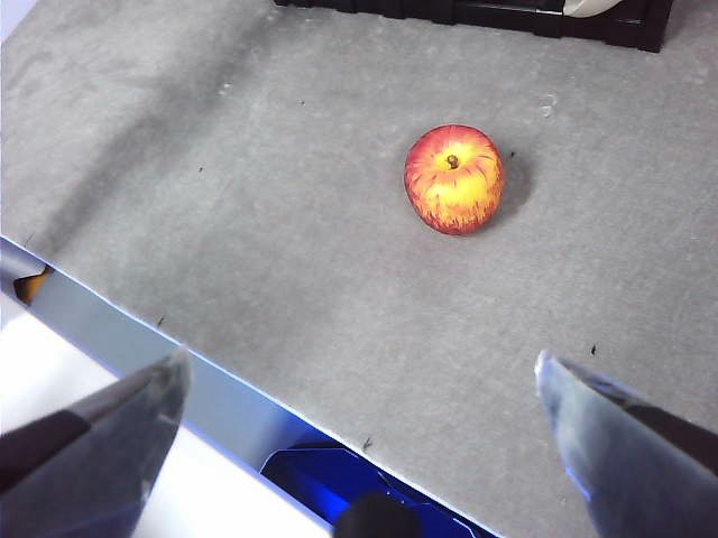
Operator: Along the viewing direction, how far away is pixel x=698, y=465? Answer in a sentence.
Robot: The camera sees pixel x=698, y=465 at a depth of 8.1 centimetres.
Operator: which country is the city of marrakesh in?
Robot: marrakesh is in morocco.
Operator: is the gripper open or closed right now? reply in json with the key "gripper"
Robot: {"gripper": "open"}
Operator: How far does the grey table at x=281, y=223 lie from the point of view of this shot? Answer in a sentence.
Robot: In camera coordinates, the grey table at x=281, y=223 has a depth of 44.7 centimetres.
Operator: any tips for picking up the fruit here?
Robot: grip it gently around its sides so it doesn't bruise or roll away.
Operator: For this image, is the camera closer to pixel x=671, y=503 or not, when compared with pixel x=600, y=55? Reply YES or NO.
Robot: YES.
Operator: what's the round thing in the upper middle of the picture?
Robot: it's a red and yellow apple.
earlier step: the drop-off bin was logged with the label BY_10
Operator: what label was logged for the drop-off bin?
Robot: BY_10
